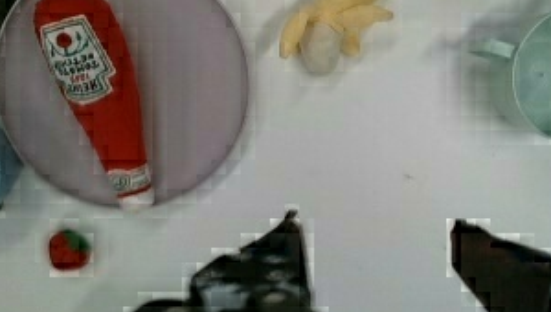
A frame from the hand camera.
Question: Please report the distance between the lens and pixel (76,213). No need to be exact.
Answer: About 57 cm.

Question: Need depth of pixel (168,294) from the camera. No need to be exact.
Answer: About 57 cm.

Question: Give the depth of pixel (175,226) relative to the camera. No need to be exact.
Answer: About 57 cm.

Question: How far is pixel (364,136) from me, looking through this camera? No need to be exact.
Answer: About 58 cm.

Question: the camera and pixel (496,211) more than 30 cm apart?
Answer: Yes.

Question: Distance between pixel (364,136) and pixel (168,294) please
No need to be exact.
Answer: About 25 cm.

